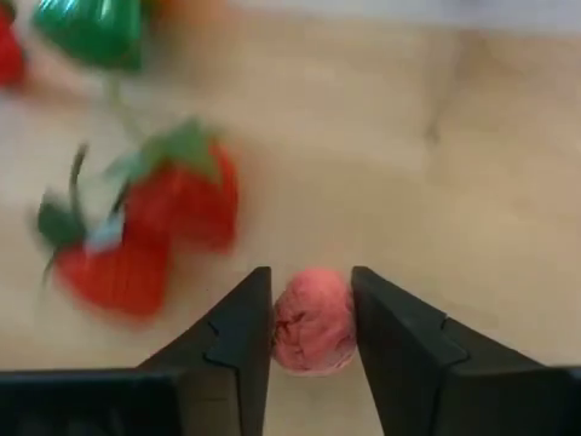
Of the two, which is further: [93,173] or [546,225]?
[93,173]

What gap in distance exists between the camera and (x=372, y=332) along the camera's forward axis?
0.296ft

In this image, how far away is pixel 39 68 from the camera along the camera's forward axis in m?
0.143

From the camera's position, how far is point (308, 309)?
99 mm

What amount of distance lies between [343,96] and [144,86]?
0.068m

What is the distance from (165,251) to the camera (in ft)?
0.391

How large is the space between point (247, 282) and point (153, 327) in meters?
0.059

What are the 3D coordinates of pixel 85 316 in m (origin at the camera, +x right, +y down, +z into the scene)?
(-0.073, 0.035, 0.138)

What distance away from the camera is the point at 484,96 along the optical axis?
11.0cm

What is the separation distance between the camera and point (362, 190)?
0.385 feet

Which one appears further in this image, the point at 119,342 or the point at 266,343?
the point at 119,342

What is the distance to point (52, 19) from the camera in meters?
0.114

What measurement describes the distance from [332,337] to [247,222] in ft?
0.151

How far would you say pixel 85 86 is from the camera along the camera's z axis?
5.46 inches

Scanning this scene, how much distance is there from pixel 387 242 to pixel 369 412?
5.1cm

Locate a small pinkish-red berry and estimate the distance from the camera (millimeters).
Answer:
[312, 321], 98 millimeters

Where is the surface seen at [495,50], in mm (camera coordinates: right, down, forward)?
(57, -47, 110)

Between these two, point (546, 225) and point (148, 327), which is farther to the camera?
point (148, 327)
